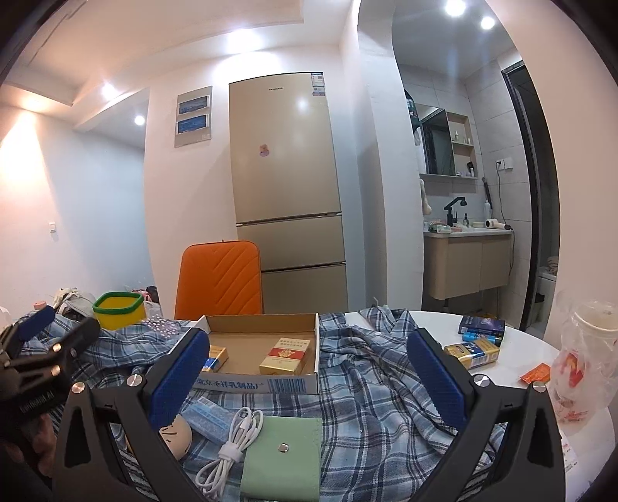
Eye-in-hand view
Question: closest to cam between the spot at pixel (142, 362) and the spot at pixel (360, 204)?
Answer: The spot at pixel (142, 362).

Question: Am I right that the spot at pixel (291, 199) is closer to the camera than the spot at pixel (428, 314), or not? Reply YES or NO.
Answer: NO.

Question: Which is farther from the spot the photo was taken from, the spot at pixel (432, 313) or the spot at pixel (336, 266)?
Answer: The spot at pixel (336, 266).

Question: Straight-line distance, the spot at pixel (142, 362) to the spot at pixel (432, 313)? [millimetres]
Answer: ~598 millimeters.

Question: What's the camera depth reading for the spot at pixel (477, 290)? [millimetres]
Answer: ~1324 millimeters.

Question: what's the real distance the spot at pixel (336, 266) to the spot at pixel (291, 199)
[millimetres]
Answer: ~397 millimeters.

